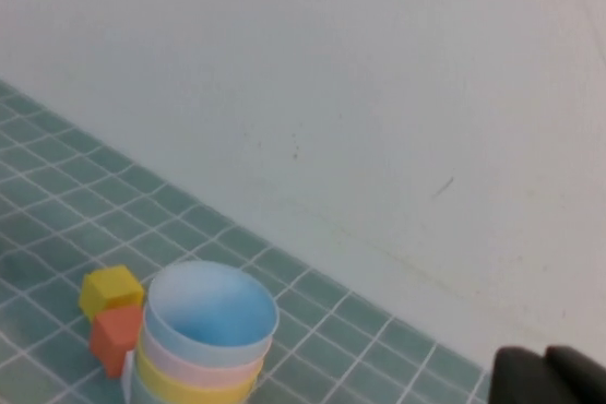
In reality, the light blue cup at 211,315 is 0.07 m wide.
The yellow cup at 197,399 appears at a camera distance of 0.37 m.
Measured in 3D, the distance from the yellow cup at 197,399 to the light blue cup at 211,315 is 0.05 m.
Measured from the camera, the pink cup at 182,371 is 0.36 m away.
